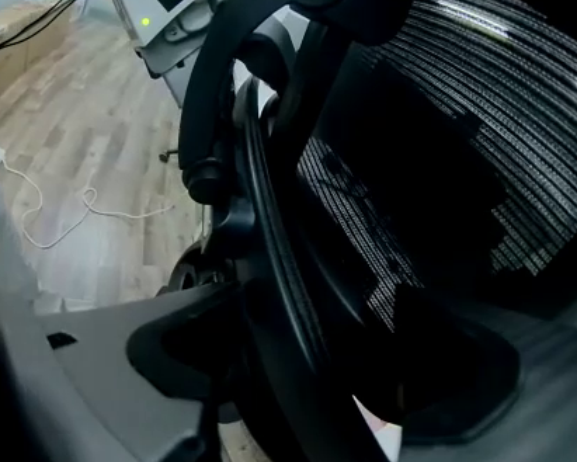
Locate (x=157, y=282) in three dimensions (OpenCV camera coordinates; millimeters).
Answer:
(-717, 306, 1127)

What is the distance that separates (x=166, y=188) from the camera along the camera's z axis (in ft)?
4.720

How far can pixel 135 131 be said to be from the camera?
4.850ft

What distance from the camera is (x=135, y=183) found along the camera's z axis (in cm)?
130.3

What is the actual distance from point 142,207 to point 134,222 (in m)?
0.127

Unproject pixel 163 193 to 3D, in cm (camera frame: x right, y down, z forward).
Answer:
(-88.6, -23.4, 141.0)

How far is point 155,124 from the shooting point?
164.6 cm

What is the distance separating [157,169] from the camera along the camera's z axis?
57.77 inches

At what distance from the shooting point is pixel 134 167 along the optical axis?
4.407 ft

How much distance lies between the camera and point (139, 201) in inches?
50.00

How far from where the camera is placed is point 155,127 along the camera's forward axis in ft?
5.359

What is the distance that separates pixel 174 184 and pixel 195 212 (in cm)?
27.6

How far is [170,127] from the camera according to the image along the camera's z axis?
1.751m

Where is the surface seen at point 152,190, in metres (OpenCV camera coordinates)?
(-0.950, -0.243, 1.363)
